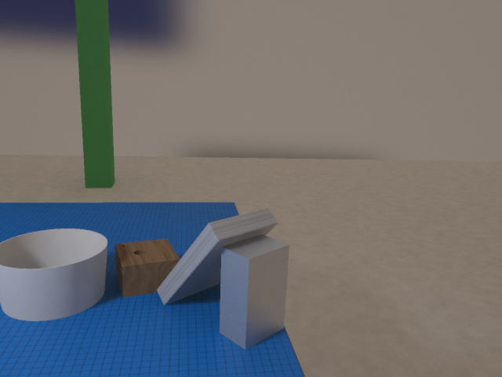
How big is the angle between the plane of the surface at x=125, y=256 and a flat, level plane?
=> around 0 deg
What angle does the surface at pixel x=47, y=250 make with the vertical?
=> around 6 deg
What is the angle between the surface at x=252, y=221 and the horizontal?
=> around 41 deg
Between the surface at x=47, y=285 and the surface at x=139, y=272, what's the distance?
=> around 0.106 metres
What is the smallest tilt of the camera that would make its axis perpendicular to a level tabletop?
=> around 76 deg
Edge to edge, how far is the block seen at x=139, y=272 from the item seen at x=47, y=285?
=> around 0.015 metres
